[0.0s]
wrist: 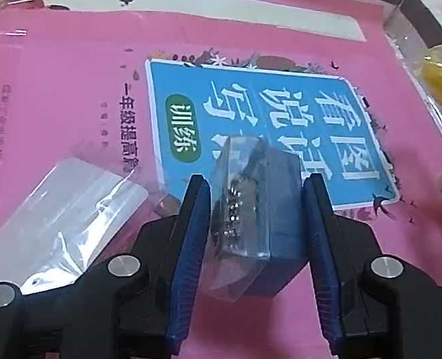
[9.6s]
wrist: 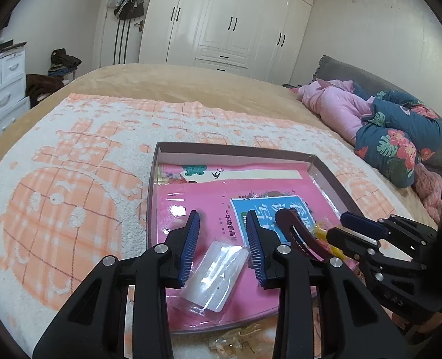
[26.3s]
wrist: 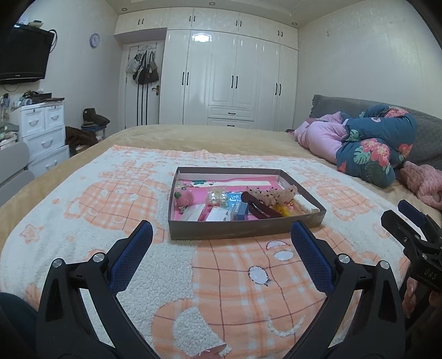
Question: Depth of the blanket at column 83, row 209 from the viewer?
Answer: approximately 26.3 centimetres

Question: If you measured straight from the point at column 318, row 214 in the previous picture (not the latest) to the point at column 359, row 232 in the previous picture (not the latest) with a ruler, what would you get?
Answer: approximately 11.3 centimetres

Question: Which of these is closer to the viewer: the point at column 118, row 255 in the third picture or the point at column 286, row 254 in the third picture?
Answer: the point at column 118, row 255 in the third picture

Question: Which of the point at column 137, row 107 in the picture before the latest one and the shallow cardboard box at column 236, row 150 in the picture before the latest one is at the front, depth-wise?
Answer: the shallow cardboard box at column 236, row 150 in the picture before the latest one

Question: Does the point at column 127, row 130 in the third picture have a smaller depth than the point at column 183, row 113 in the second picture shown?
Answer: no

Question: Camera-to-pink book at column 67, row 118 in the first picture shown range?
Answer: approximately 16.1 centimetres

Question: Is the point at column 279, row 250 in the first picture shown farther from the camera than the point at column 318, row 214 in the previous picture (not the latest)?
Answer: no

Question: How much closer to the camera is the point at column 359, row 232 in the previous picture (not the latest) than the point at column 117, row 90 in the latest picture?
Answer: 243.3 centimetres

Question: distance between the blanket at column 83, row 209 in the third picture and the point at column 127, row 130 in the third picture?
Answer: approximately 115.7 centimetres

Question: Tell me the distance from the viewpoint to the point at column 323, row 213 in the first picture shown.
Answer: approximately 10.0 centimetres

